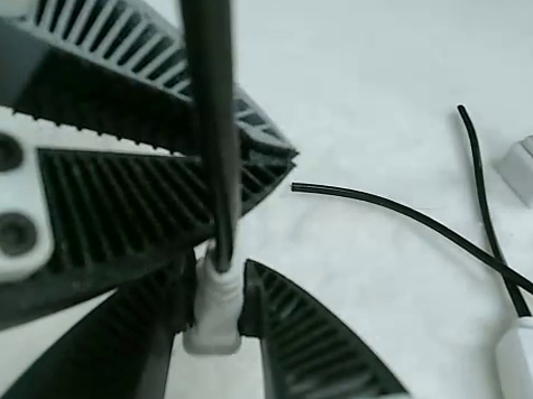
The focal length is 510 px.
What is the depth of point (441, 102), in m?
0.305
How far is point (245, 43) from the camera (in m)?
0.351
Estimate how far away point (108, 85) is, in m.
0.092
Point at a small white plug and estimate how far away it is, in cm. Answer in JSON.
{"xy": [210, 318], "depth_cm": 12.1}
